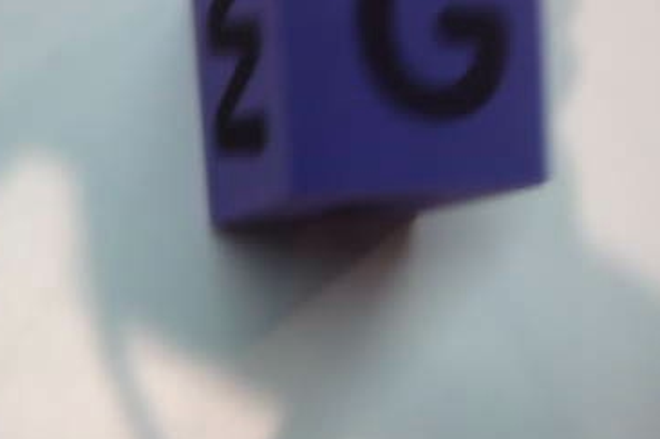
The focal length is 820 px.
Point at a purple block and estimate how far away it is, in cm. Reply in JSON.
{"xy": [367, 8], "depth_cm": 13.3}
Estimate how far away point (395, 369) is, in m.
0.192
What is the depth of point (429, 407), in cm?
19.5
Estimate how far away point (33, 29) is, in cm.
16.0
